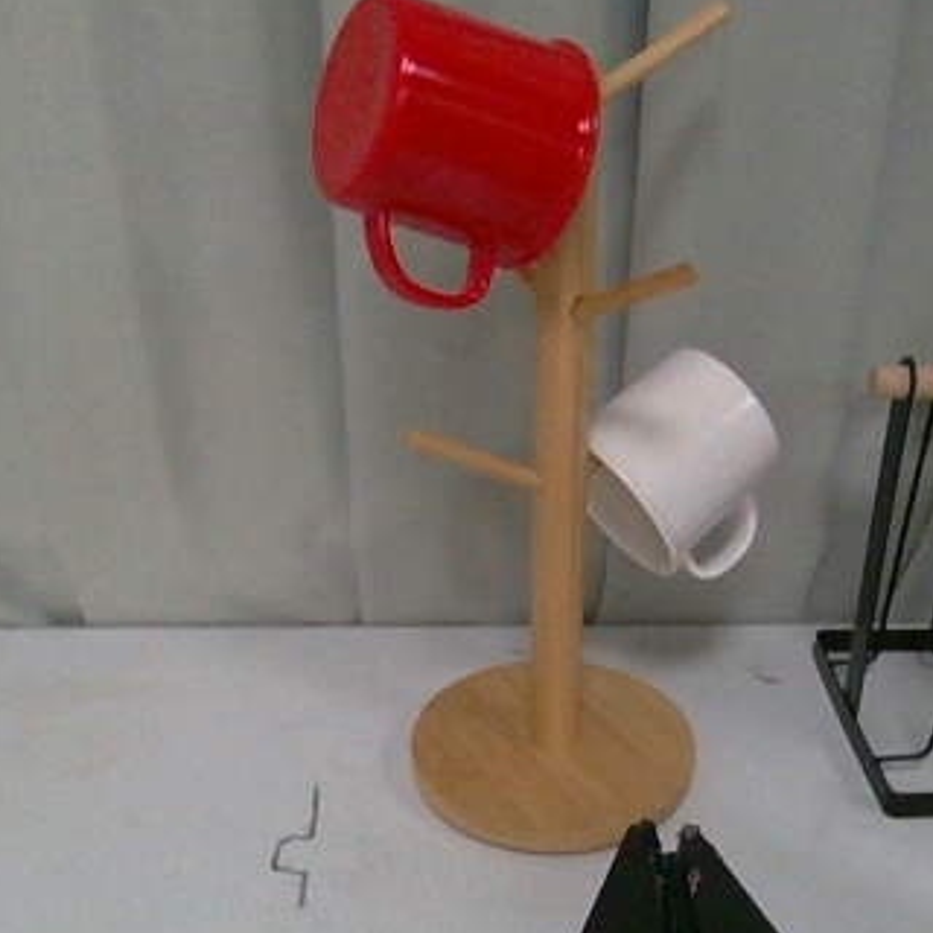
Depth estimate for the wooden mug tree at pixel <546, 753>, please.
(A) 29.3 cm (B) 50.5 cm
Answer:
(B)
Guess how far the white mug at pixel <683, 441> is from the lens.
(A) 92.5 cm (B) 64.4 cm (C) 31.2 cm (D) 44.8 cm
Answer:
(D)
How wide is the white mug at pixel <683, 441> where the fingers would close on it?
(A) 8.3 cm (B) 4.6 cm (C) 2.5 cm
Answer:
(A)
